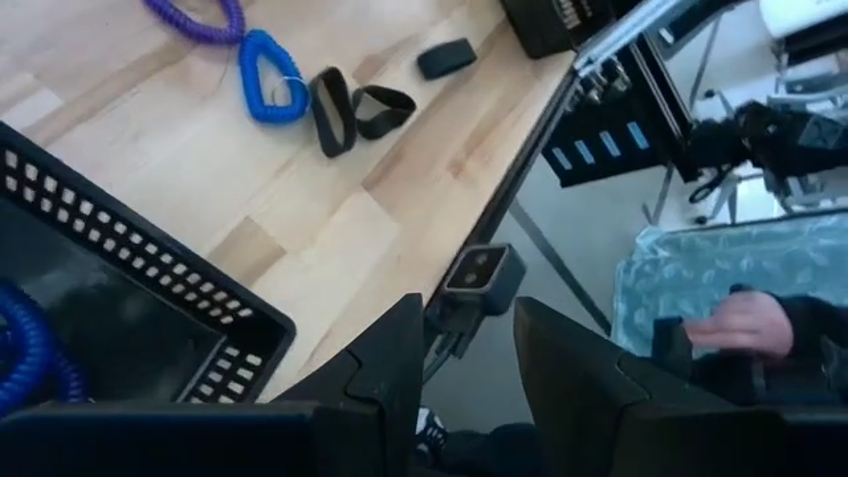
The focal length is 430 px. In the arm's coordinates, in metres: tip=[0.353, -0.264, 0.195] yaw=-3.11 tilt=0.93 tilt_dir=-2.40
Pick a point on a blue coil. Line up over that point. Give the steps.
Blue coil: pixel (27, 351)
Spot straight below the gripper: (246, 324)
Gap right in the image ≈ -0.074 m
Gap up in the image ≈ -0.011 m
Image right, in the arm's axes = (cos(yaw), sin(yaw)) = (cos(-3.11), sin(-3.11)) = (-1.000, -0.032)
Image up, in the arm's axes = (-sin(yaw), cos(yaw)) = (0.032, -1.000)
Move = gap right · image right + gap up · image up = -0.074 · (-1.000, -0.032) + (-0.011) · (0.032, -1.000) = (0.074, 0.013) m
Target = tip + move = (0.353, -0.264) + (0.074, 0.013) = (0.427, -0.251) m
Length of the move = √(0.074² + 0.013²) = 0.075 m
Lined up before moving (within 0.02 m)? 0.075 ≥ 0.02, so no
